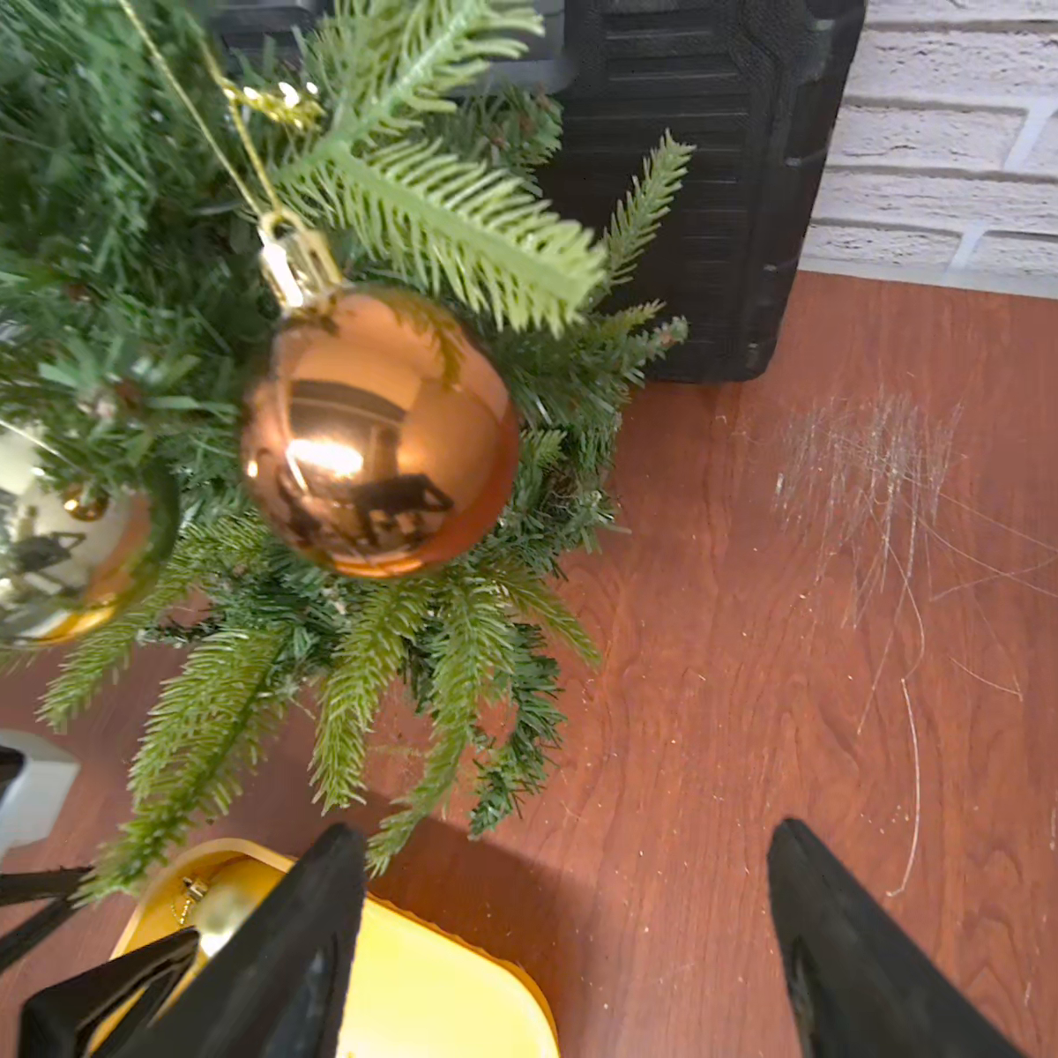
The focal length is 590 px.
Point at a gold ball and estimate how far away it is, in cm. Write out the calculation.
Pixel: (381, 428)
Edge pixels: (322, 560), (444, 310)
Span in the image = sqrt((444 - 322)^2 + (560 - 310)^2) = 278 px
Actual span ≈ 4.5 cm
Depth = focal length * actual span / span in the image = 590 * 4.5 / 278 = 9.6 cm
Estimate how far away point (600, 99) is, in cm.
29.0
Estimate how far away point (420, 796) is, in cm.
15.8
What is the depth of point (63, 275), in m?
0.115
